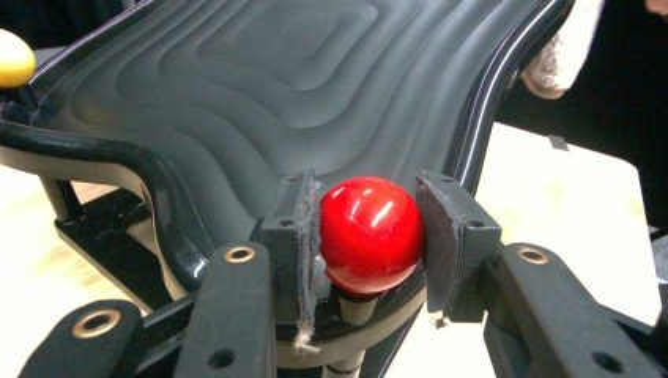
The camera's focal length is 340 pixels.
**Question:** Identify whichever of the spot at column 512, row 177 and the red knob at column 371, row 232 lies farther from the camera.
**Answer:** The spot at column 512, row 177.

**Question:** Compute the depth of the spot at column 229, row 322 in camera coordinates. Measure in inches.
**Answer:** 2.2 in from the camera.

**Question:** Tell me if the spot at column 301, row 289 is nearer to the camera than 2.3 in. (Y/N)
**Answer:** N.

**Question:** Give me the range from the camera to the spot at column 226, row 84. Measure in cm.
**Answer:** Maybe 22.2 cm.

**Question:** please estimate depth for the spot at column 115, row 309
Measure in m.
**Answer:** I'd say 0.061 m.

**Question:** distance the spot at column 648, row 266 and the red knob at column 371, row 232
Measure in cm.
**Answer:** About 34.8 cm.

